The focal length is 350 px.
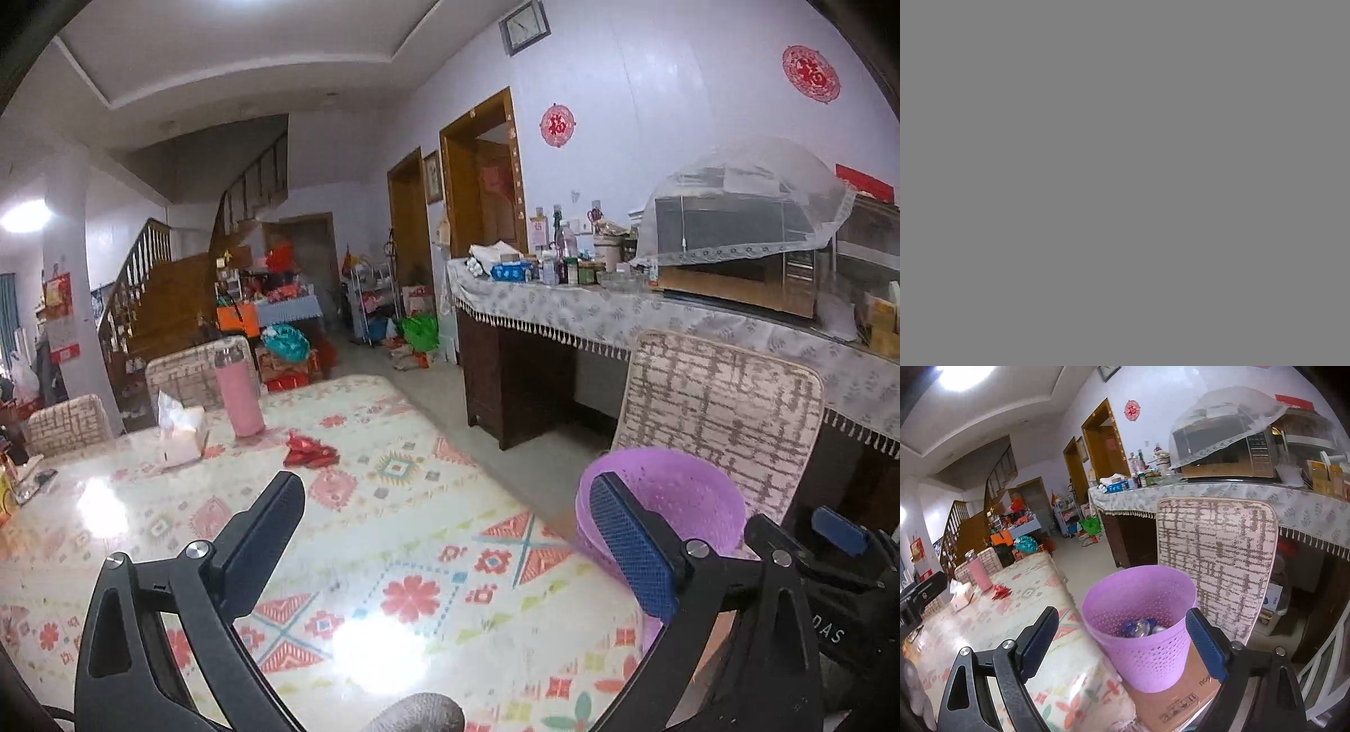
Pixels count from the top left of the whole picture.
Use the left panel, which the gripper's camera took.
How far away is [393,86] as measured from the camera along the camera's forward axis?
101.82 inches

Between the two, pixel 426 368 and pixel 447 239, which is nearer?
pixel 447 239

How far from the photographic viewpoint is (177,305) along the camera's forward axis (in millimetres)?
2999

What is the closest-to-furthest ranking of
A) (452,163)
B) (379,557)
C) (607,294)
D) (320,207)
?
1. (379,557)
2. (607,294)
3. (452,163)
4. (320,207)

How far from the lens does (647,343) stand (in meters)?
0.60

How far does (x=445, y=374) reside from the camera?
10.013ft

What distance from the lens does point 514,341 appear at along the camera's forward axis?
1.66 metres

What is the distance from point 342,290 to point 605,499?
493.3 cm

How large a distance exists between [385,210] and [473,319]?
3.19m

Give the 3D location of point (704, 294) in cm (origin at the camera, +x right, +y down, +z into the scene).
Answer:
(70.7, -21.9, 74.2)

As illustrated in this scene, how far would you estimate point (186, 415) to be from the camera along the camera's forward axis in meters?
0.54

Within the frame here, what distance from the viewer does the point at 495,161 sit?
2.64 metres

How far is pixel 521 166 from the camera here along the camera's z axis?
184.9 cm

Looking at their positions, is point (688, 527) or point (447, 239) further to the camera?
point (447, 239)

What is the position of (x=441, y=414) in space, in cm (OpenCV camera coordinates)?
(-3.7, 27.2, 232.4)

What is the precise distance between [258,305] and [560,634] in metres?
3.15

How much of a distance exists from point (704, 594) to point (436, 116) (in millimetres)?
3425
